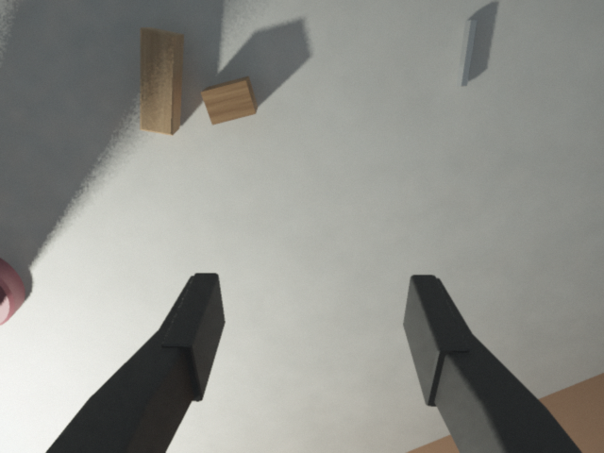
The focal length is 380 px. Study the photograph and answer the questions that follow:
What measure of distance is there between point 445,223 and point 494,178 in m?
0.058

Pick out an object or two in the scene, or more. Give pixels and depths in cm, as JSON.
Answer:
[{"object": "block", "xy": [229, 100], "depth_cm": 28.0}]

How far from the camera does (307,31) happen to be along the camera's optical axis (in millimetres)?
283

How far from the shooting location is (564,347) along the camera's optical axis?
449 mm

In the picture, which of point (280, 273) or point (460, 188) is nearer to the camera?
point (460, 188)

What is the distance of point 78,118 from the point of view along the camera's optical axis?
1.007 ft

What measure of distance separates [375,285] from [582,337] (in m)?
0.262

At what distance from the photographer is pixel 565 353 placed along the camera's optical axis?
45.4cm

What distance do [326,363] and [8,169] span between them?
36.8 cm

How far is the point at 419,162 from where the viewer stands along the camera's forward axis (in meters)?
0.335

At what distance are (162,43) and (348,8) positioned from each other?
0.134 m

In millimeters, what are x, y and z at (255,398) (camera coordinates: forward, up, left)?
(472, -212, 58)

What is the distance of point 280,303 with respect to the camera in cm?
40.3

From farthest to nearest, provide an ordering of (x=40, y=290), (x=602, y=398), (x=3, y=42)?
(x=602, y=398) → (x=40, y=290) → (x=3, y=42)

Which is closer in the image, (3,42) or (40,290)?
(3,42)

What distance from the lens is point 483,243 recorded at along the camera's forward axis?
1.237 ft

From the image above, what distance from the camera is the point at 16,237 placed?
0.355 metres

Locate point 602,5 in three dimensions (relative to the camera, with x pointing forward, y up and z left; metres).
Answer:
(0.282, 0.163, -0.222)
